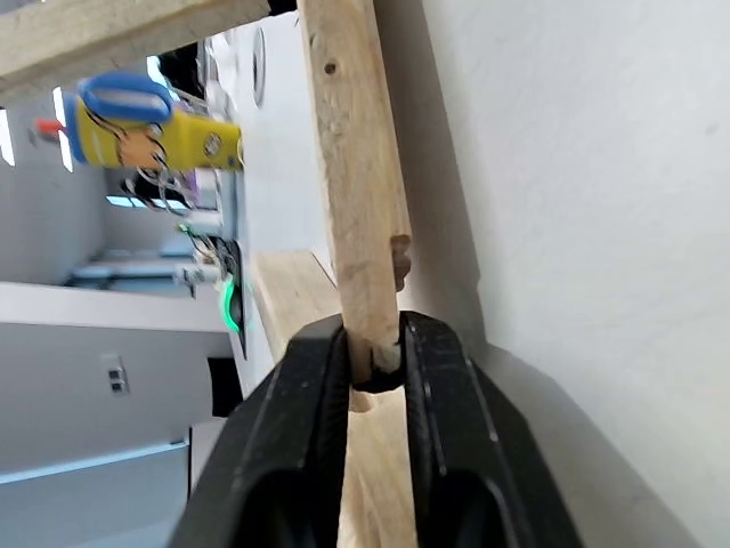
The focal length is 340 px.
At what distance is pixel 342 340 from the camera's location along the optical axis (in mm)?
84

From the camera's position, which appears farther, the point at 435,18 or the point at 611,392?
the point at 435,18

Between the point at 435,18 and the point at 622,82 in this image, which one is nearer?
the point at 622,82

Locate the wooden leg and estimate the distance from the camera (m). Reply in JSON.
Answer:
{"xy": [359, 171], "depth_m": 0.090}

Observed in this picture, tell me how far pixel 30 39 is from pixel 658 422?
0.696 ft

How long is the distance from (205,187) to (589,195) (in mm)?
691

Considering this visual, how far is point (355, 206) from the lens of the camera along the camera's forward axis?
0.293ft

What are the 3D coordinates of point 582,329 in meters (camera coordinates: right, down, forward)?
(0.043, 0.006, 0.071)

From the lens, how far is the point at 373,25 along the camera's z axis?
0.316 feet

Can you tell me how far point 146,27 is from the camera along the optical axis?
4.57 inches

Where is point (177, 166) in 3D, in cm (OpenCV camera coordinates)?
(-28.8, -19.6, 51.3)

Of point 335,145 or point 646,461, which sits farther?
point 335,145

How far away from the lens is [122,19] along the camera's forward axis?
115 mm

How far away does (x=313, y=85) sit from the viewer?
0.095 meters

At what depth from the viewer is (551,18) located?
7.2 cm

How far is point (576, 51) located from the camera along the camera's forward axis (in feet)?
0.223

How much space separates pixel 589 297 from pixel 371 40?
0.087m

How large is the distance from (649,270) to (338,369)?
0.061m
